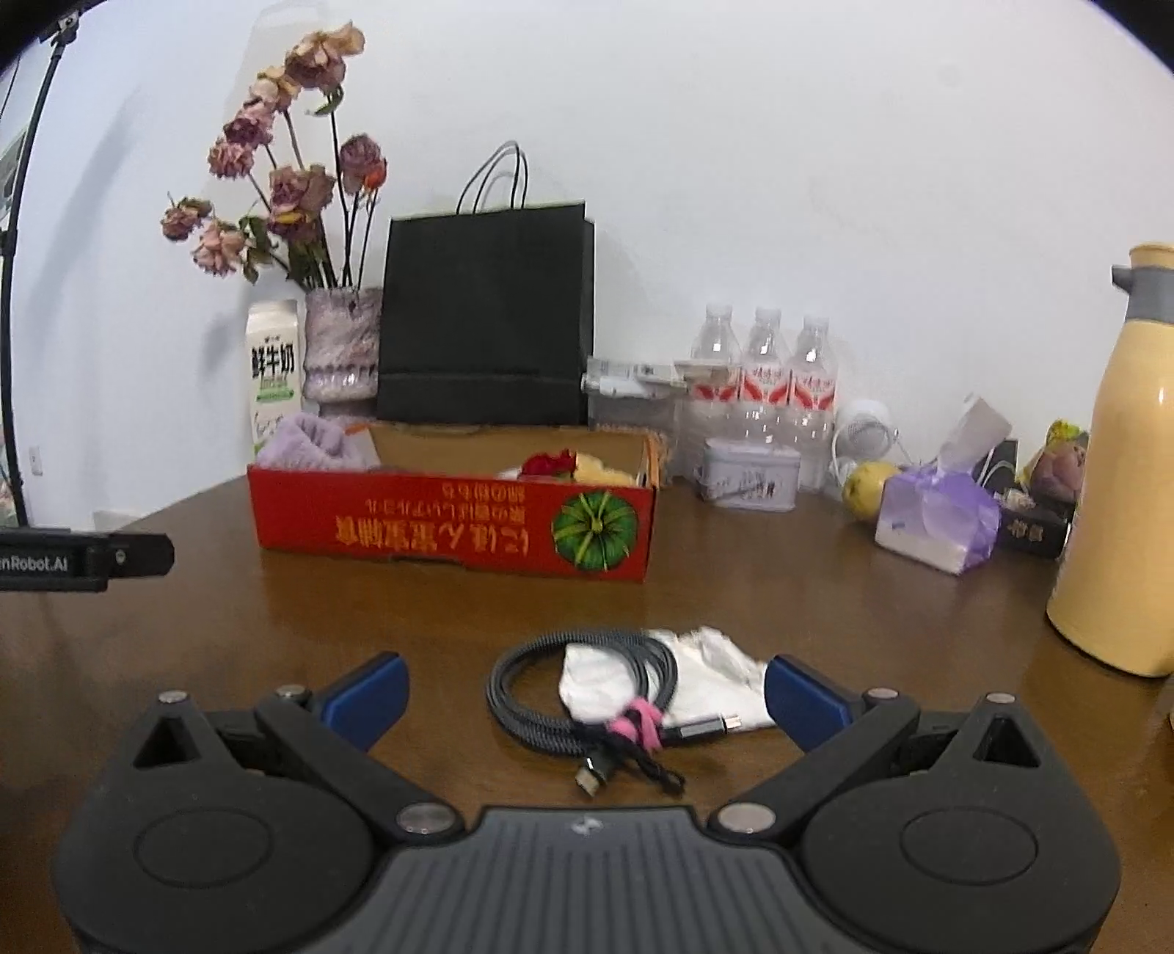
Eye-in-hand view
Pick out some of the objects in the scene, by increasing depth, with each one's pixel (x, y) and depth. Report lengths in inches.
- coiled black cable: [542, 733]; 8.4 in
- white crumpled tissue: [716, 677]; 9.7 in
- red cardboard box: [440, 495]; 14.6 in
- purple cloth: [300, 441]; 14.9 in
- purple cloth: [928, 502]; 16.8 in
- yellow fruit: [862, 492]; 20.1 in
- black paper bag: [996, 473]; 22.1 in
- black paper bag: [488, 317]; 22.7 in
- white milk carton: [275, 365]; 23.1 in
- flower vase: [341, 362]; 23.8 in
- clear plastic bottle: [764, 382]; 24.1 in
- clear plastic bottle: [807, 424]; 24.3 in
- clear plastic bottle: [708, 406]; 24.6 in

